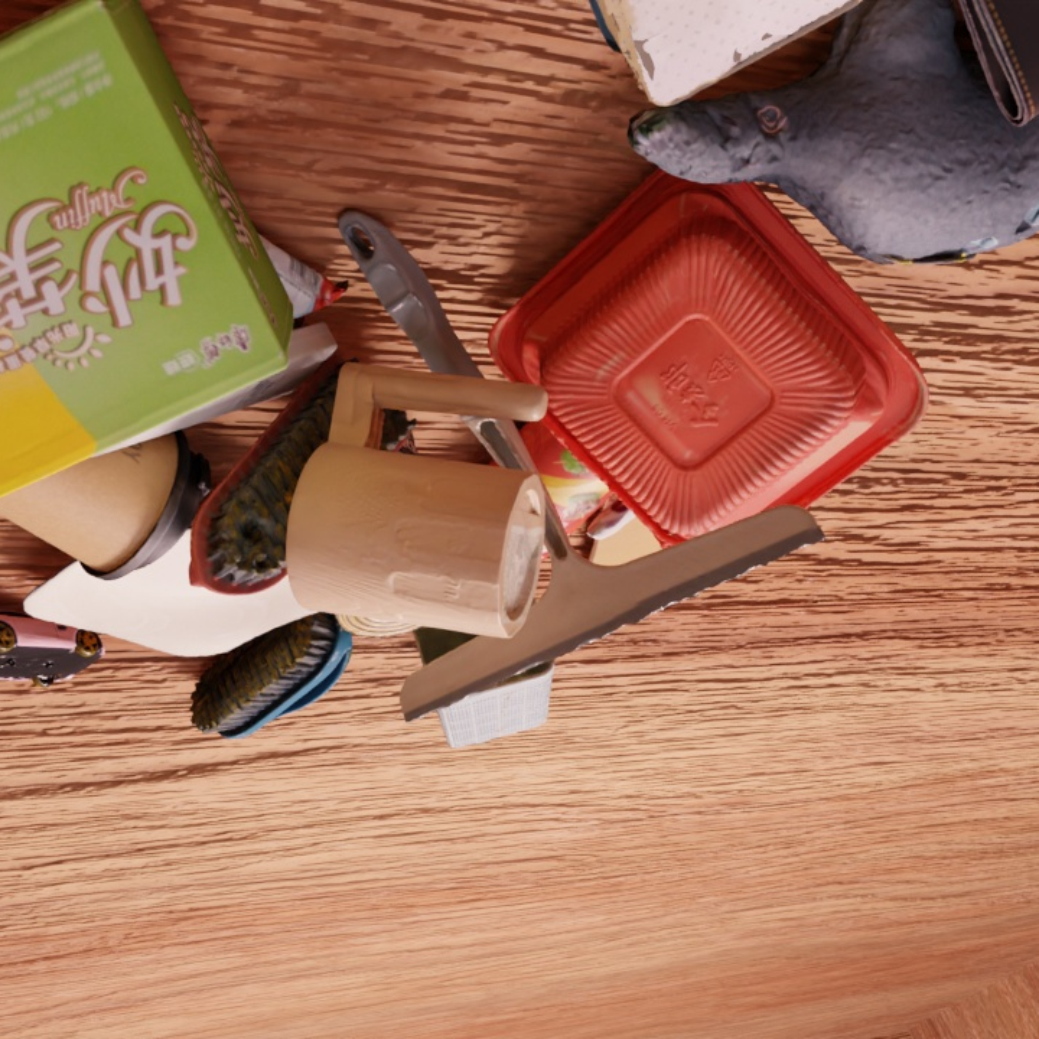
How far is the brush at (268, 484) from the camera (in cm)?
70.8
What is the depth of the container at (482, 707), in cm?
96.9
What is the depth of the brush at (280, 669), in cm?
93.8
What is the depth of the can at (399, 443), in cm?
77.0
